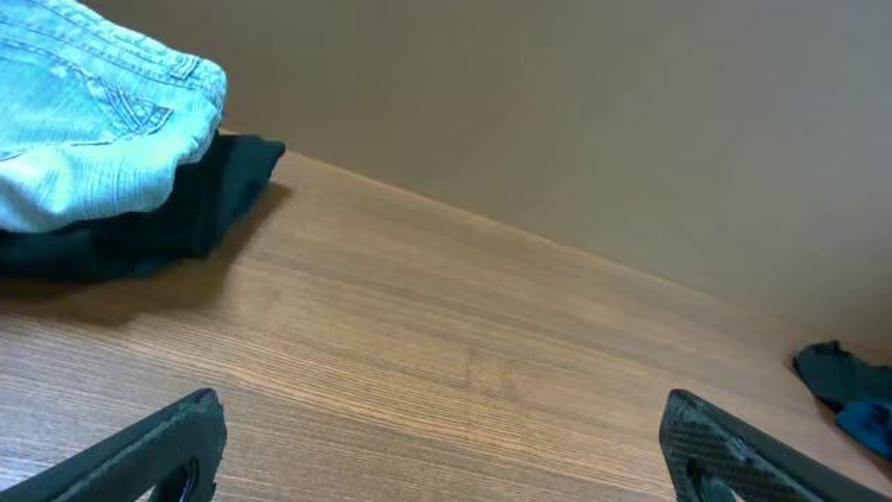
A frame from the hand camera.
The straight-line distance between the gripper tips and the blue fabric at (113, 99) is 0.395 m.
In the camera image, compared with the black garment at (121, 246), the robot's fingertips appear lower.
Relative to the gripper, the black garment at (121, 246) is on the left.
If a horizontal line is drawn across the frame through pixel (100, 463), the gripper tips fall above it.
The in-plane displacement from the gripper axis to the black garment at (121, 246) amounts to 0.205 m left and 0.049 m down.
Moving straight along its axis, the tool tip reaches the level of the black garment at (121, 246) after 0.184 m.
